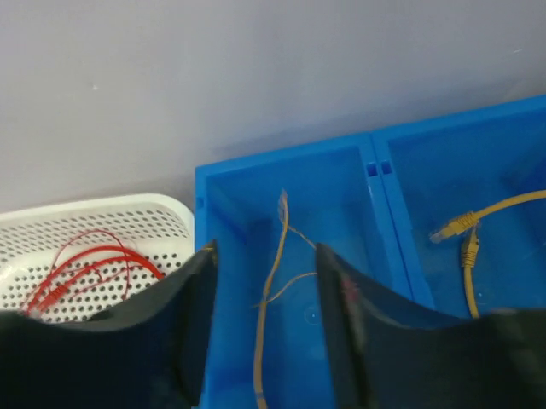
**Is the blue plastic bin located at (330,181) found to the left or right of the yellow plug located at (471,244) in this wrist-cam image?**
Left

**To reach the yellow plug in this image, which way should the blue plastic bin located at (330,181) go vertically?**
Down

